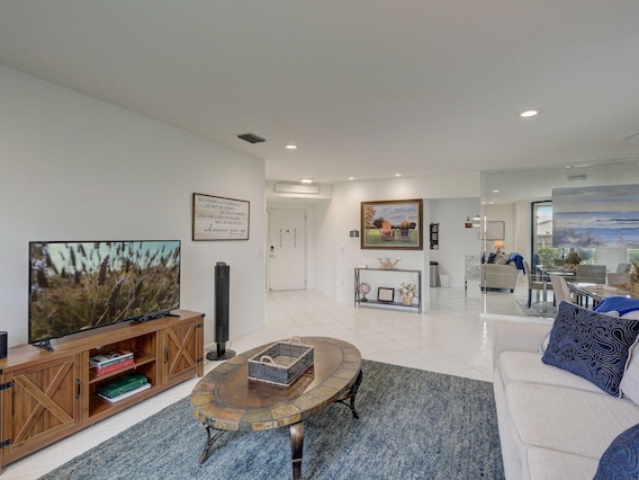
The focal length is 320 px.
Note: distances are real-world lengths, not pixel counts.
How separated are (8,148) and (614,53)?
3.90m

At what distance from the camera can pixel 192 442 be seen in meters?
2.10

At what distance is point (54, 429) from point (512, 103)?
405 cm

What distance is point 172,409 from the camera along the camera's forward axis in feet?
8.20

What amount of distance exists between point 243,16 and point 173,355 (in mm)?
2596

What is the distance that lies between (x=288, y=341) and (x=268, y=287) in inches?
223

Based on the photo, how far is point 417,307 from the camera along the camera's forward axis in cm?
586

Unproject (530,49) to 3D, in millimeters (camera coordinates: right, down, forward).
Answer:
(1242, -1122, 1860)

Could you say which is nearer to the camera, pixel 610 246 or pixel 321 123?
pixel 321 123

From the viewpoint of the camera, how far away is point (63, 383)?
2098mm

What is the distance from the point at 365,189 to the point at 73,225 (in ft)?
16.0

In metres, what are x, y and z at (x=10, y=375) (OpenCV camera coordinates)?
(-1.74, 0.76, 1.85)

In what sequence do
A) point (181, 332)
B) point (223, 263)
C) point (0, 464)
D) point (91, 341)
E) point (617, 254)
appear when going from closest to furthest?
point (0, 464) → point (91, 341) → point (181, 332) → point (223, 263) → point (617, 254)

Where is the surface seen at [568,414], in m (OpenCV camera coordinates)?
(1.18, 0.82, 1.49)

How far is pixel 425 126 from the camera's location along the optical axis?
3.19 meters

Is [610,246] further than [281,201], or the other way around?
[281,201]

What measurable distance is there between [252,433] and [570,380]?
6.58 ft

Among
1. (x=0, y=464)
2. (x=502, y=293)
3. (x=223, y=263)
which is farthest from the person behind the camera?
(x=502, y=293)

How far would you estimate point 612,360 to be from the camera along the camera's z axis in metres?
1.72

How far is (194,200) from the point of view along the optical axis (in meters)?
3.56

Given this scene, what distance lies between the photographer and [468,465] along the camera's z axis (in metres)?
1.84

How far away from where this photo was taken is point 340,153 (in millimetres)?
4241

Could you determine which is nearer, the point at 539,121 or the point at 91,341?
the point at 91,341
